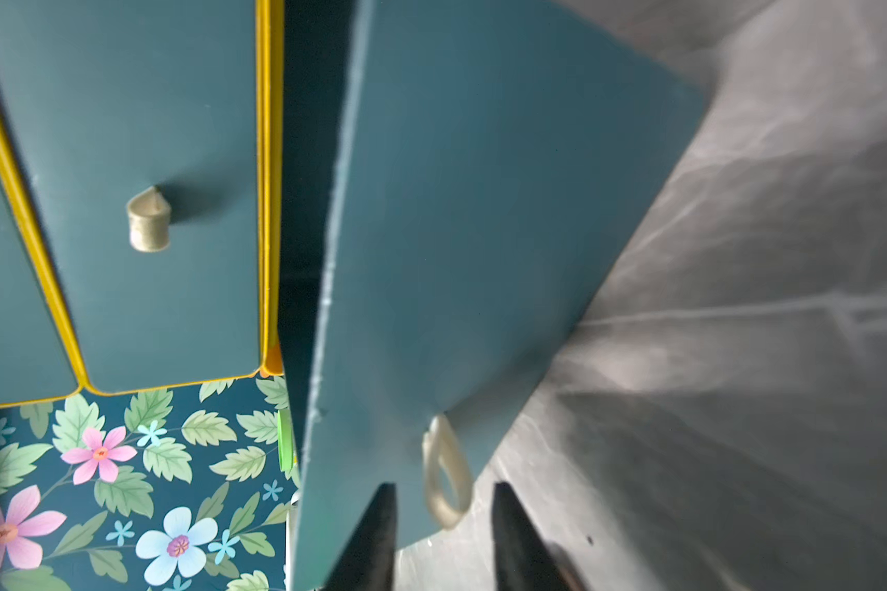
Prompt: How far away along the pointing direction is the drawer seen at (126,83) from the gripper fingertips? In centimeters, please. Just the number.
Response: 6.5

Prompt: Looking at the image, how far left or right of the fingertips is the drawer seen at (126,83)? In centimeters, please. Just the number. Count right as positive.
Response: -9.9

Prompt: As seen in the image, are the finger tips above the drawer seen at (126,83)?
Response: no

